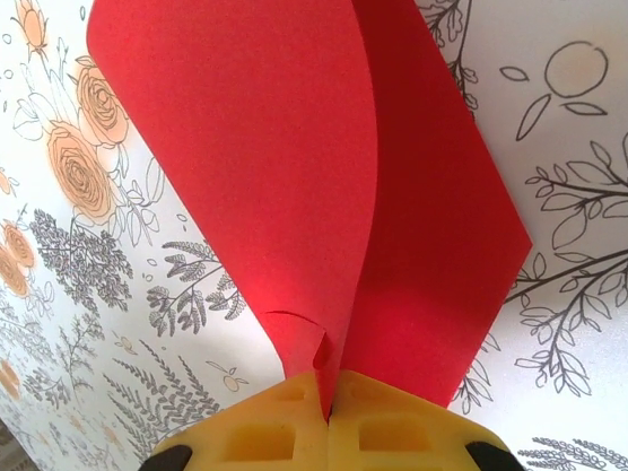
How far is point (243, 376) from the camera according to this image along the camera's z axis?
17.3cm

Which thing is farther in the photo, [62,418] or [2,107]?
[62,418]

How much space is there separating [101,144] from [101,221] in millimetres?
39

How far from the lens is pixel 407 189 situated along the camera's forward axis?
0.095 meters

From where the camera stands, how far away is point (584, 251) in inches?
3.25

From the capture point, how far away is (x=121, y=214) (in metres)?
0.171

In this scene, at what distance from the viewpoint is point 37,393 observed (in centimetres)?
37.5

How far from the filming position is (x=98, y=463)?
36.2 centimetres

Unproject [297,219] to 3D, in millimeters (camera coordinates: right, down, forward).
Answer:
(-4, -4, 118)

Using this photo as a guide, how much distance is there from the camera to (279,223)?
122 mm

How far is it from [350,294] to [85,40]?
11.5 centimetres

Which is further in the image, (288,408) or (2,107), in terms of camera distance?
(2,107)

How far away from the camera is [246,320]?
155 millimetres

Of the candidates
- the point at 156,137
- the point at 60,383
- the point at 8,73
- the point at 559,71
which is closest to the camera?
the point at 559,71

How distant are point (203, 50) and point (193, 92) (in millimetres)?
12

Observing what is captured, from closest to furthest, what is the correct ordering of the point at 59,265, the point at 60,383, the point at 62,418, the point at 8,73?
the point at 8,73 < the point at 59,265 < the point at 60,383 < the point at 62,418

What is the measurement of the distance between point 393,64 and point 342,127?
18 millimetres

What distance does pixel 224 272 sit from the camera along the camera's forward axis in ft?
0.494

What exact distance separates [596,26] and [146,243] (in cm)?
15.5

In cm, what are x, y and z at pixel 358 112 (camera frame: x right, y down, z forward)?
(0.9, -2.6, 9.3)

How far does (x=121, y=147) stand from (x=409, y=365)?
118mm

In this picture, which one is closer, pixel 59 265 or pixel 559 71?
pixel 559 71

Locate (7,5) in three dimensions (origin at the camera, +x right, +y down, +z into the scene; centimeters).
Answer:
(-10.8, -8.1, 15.3)
